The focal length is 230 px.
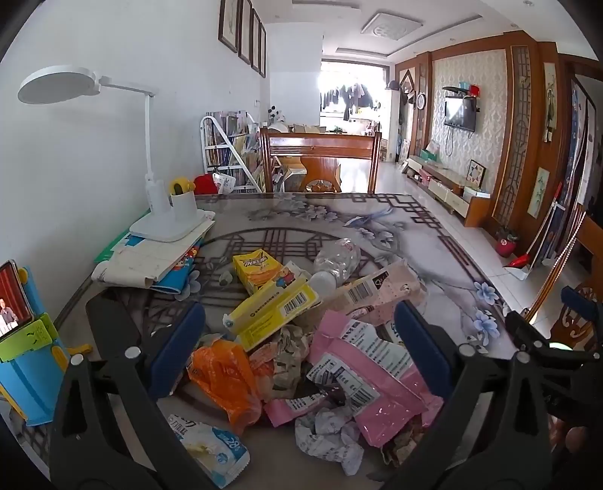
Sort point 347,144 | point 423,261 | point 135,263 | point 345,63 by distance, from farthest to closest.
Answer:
point 345,63 > point 347,144 > point 423,261 > point 135,263

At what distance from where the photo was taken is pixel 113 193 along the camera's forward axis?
47.0 cm

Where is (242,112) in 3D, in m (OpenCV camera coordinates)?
(-0.438, -0.947, 1.551)

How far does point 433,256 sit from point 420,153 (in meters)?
3.84

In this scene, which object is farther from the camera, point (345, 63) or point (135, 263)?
point (345, 63)

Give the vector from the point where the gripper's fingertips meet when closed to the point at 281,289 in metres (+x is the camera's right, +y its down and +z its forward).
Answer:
(-0.021, 0.025, 0.130)

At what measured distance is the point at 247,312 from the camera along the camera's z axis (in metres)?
0.26

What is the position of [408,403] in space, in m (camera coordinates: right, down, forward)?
(0.082, 0.125, 0.126)

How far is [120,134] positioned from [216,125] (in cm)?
59.4

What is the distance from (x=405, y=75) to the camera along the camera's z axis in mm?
3645

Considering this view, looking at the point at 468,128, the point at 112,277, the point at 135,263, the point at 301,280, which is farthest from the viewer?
the point at 468,128

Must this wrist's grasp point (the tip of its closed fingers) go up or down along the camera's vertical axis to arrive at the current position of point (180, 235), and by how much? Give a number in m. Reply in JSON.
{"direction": "up", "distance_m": 0.037}

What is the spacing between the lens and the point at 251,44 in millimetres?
1681

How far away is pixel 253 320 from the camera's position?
26.0 centimetres

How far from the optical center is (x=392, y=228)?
54.8 cm

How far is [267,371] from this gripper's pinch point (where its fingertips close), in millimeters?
120

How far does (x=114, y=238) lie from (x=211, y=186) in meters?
0.60

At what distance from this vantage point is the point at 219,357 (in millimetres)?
192

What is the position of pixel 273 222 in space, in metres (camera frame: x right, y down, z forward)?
(-0.067, -0.036, 0.577)

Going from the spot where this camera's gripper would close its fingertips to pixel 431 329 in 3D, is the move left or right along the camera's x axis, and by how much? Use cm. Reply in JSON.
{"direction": "right", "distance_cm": 5.2}

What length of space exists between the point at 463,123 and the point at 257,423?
3580mm

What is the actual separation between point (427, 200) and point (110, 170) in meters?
3.25

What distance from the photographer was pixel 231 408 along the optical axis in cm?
16.7

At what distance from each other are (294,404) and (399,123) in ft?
17.51

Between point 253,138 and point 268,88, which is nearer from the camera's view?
point 253,138

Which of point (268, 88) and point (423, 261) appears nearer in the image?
point (423, 261)

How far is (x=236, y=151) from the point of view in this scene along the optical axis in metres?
1.05
